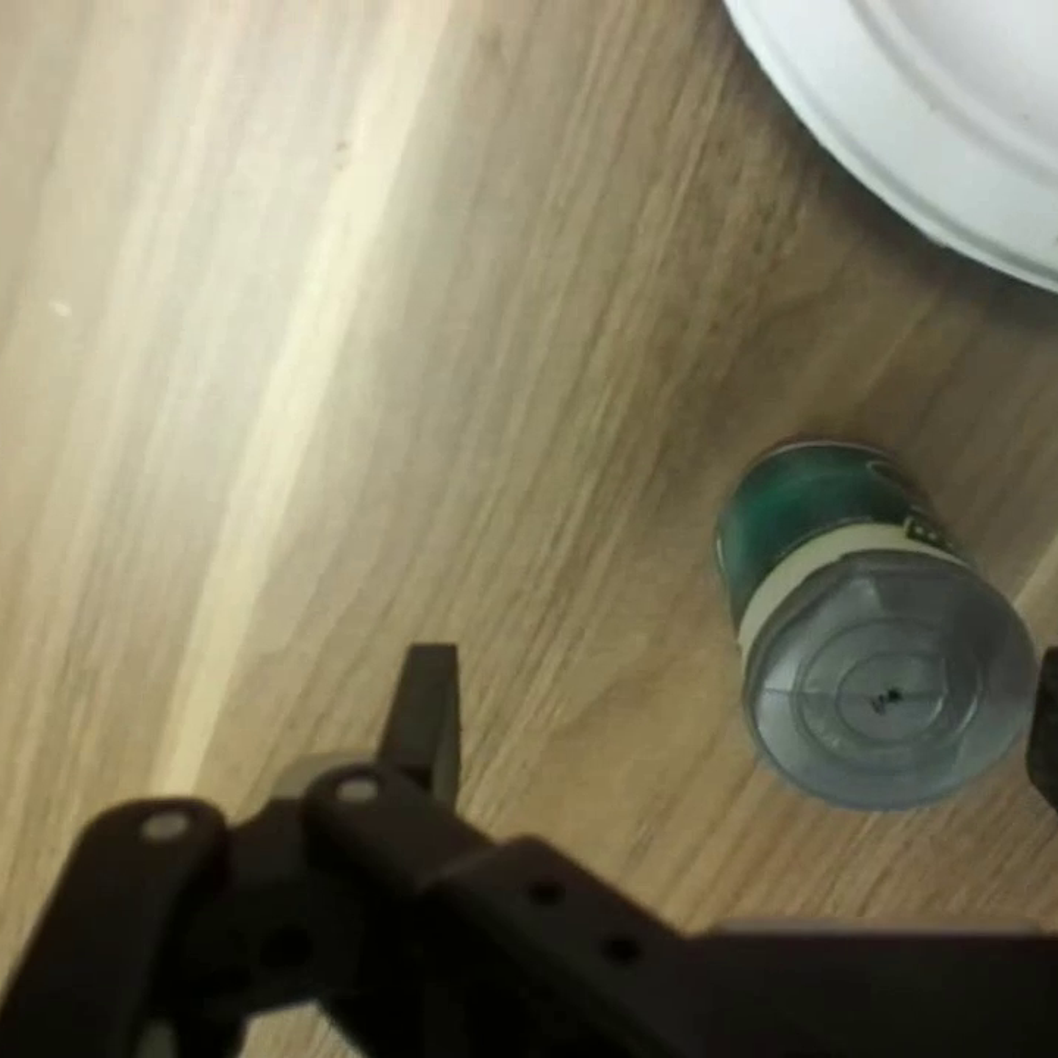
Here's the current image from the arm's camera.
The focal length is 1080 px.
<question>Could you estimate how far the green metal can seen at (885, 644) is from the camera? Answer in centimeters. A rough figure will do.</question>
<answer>About 17 cm.</answer>
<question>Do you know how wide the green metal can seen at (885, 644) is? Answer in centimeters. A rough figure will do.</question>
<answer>About 4 cm.</answer>
